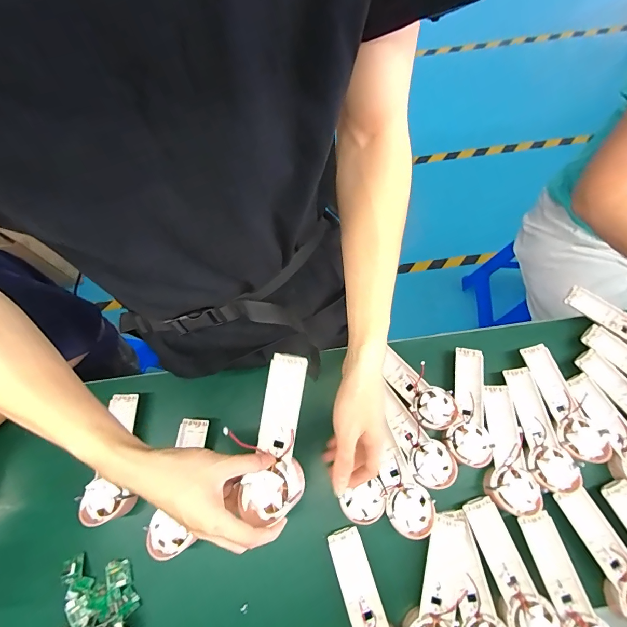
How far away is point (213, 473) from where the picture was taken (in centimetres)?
33.5

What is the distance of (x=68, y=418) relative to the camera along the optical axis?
0.30m

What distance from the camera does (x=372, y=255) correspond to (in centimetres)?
35.0

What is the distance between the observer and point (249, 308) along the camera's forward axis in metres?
0.38

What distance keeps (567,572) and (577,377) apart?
27.1cm

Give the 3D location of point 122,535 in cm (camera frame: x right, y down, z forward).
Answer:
(-28.6, 33.4, 52.2)

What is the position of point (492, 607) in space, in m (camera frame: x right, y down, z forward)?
(0.227, 0.373, 0.443)

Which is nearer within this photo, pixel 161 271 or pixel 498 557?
pixel 161 271

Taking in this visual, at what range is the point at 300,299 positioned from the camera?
1.405 feet

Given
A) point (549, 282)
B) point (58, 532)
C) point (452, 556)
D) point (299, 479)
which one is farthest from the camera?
point (549, 282)

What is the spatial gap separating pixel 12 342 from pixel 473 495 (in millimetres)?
599

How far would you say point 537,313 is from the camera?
89.6cm

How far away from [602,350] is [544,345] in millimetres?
104

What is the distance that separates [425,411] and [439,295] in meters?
1.10

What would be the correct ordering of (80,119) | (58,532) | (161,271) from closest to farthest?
(80,119) < (161,271) < (58,532)

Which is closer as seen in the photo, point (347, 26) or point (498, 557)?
point (347, 26)

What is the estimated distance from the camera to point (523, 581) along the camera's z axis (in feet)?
1.49

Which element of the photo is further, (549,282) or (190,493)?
(549,282)

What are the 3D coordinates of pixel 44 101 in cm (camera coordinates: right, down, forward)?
(-12.9, -10.1, 16.7)

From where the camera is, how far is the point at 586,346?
57.4 cm

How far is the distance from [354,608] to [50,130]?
570 millimetres

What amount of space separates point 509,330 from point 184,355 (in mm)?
517

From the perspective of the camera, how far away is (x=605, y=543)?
0.47 metres
